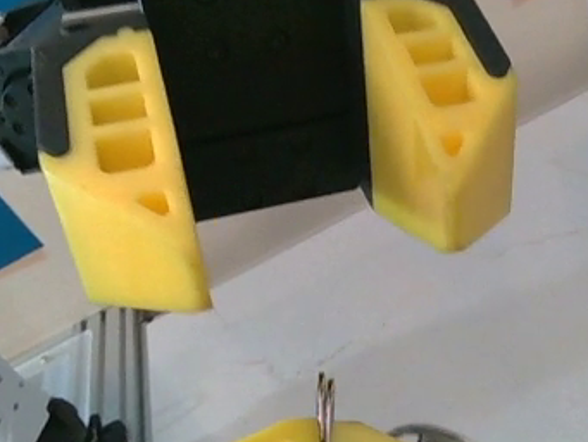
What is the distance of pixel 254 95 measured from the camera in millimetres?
181

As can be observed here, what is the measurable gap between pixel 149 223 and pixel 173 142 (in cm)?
2.0

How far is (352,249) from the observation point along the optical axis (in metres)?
0.790

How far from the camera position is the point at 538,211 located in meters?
0.701

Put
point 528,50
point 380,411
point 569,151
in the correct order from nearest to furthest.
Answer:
point 380,411
point 569,151
point 528,50

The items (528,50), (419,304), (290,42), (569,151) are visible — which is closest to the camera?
(290,42)

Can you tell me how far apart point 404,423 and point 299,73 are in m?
0.467

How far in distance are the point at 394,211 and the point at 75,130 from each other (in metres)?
0.077

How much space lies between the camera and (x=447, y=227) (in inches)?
5.00

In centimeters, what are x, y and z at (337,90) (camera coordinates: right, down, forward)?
(1.2, -3.6, 18.5)

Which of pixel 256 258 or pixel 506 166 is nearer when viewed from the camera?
pixel 506 166

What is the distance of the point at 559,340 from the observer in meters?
0.576

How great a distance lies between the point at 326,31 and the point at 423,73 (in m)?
0.043

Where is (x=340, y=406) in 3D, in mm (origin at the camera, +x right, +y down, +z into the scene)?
(44, 171, 628)

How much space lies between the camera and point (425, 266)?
71.4 centimetres

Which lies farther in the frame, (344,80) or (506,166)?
(344,80)

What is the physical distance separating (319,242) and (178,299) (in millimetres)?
708

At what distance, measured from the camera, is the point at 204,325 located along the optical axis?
80.6 centimetres

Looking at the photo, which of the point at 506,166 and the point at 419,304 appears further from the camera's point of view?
the point at 419,304

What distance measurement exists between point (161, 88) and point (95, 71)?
0.017 m

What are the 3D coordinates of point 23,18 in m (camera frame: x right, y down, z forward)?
(-0.126, -0.094, 0.317)

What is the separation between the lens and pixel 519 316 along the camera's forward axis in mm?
613

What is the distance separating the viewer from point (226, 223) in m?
0.885
